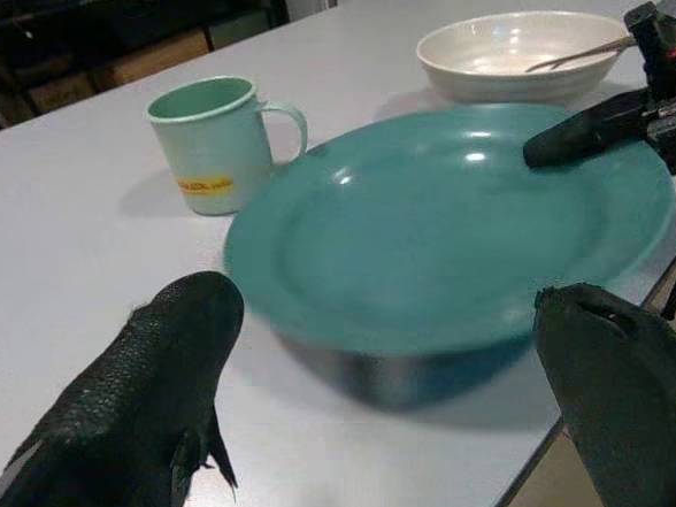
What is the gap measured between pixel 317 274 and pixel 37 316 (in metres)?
0.18

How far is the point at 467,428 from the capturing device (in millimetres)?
193

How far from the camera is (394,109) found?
447 millimetres

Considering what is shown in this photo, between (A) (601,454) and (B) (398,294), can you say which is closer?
(A) (601,454)

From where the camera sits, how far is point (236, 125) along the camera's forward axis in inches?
12.34

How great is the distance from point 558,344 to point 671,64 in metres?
0.22

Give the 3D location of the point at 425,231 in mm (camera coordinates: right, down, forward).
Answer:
(53, -13, 283)

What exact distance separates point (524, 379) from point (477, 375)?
20mm

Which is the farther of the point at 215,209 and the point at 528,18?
the point at 528,18

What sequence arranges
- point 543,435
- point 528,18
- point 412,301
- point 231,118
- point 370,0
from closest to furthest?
point 543,435 < point 412,301 < point 231,118 < point 528,18 < point 370,0

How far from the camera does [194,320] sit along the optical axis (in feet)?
0.26

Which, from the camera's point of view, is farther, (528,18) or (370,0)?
(370,0)

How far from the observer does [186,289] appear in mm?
84

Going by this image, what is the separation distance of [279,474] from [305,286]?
0.10 meters

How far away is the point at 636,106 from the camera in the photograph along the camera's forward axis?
0.24m

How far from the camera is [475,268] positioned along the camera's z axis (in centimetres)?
25.2

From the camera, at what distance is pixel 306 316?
22.5 centimetres

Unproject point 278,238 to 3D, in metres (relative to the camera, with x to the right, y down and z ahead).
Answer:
(-0.036, -0.009, 0.292)

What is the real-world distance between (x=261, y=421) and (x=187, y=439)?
145 millimetres

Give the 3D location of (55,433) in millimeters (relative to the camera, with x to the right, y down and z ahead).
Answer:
(-33, 21, 55)

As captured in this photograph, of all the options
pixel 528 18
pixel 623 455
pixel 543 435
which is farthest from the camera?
pixel 528 18

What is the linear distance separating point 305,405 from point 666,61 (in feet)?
0.80

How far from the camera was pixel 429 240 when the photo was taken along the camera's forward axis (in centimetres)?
27.6
